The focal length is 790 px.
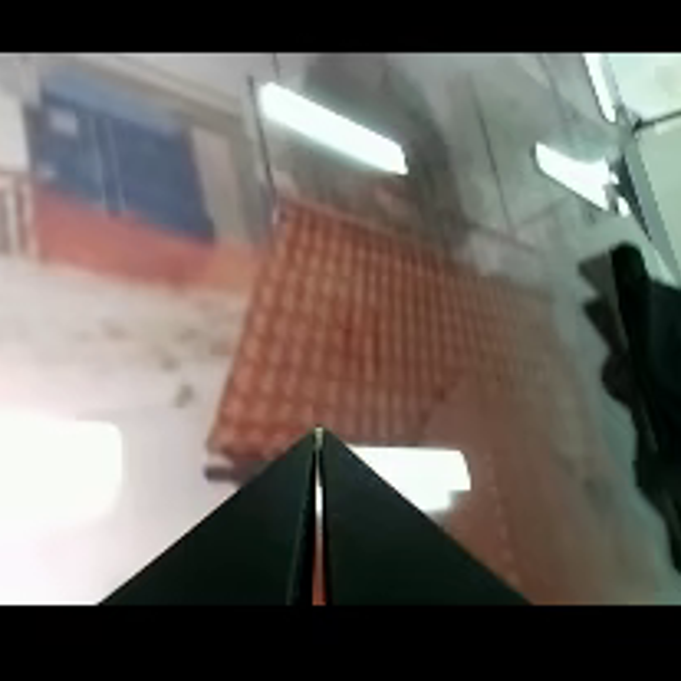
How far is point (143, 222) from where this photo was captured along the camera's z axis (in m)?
0.396

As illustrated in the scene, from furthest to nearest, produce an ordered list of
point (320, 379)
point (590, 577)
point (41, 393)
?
point (590, 577) → point (320, 379) → point (41, 393)

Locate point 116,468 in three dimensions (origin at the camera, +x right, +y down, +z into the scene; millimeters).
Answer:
(-99, 57, 345)

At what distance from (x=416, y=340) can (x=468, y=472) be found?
100mm

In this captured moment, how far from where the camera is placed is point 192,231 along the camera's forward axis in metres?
0.421

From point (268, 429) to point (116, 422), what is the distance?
92mm

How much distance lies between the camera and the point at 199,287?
41.3cm

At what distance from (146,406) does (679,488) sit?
2.101 ft

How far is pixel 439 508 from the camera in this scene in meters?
0.517

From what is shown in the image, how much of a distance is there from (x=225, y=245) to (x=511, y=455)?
29.5 centimetres

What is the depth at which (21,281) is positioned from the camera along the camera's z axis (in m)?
0.335

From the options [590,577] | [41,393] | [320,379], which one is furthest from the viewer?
[590,577]

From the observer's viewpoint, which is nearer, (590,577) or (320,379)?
(320,379)

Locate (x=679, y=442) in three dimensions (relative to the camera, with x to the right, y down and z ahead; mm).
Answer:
(354, 107, 839)

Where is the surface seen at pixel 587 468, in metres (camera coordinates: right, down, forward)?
(0.215, 0.112, 0.698)

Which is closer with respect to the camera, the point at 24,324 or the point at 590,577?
the point at 24,324

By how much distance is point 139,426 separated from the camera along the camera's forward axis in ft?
1.180

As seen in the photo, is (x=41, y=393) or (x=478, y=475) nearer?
(x=41, y=393)

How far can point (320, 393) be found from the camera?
45.8cm

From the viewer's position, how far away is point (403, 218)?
0.586 m

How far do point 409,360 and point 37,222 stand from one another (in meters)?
0.271

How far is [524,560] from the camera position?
1.901 ft

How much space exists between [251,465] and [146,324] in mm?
89
